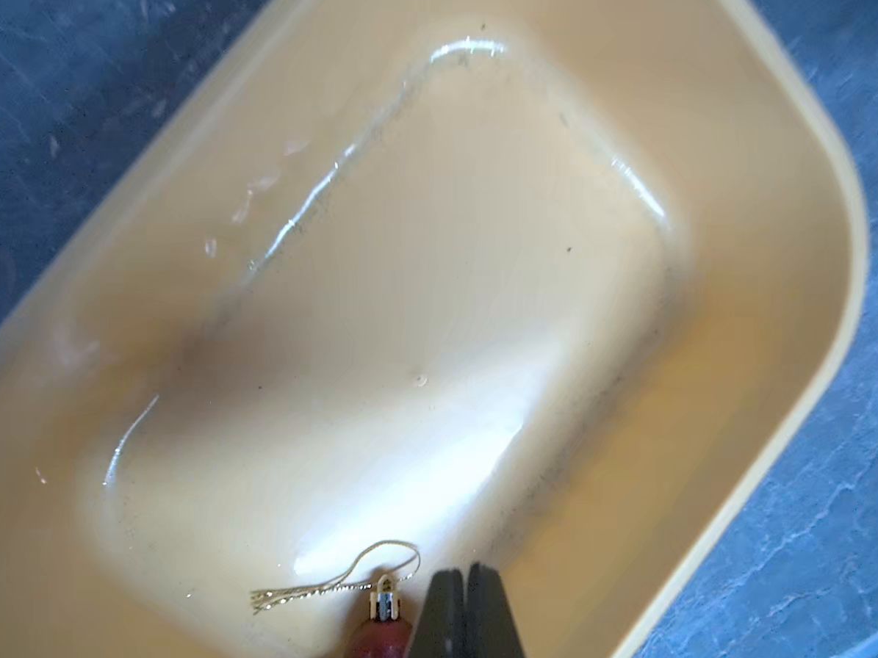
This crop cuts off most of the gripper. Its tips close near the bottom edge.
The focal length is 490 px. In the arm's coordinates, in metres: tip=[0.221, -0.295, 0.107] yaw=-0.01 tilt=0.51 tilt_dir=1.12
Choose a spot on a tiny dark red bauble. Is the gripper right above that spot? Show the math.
Tiny dark red bauble: pixel (376, 646)
Going straight down, the gripper lands at: (401, 514)
Gap right in the image ≈ -0.011 m
Gap up in the image ≈ -0.039 m
Image right, in the arm's axes = (cos(yaw), sin(yaw)) = (cos(-0.01), sin(-0.01)) = (1.000, -0.010)
Image up, in the arm's axes = (-sin(yaw), cos(yaw)) = (0.010, 1.000)
Move = gap right × image right + gap up × image up = -0.011 × (1.000, -0.010) + (-0.039) × (0.010, 1.000) = (-0.011, -0.039) m
Goal = tip + move = (0.221, -0.295) + (-0.011, -0.039) = (0.210, -0.334) m
Length of the move = √((-0.011)² + (-0.039)²) = 0.041 m
Lined up (within 0.02 m)? 0.041 ≥ 0.02, so no
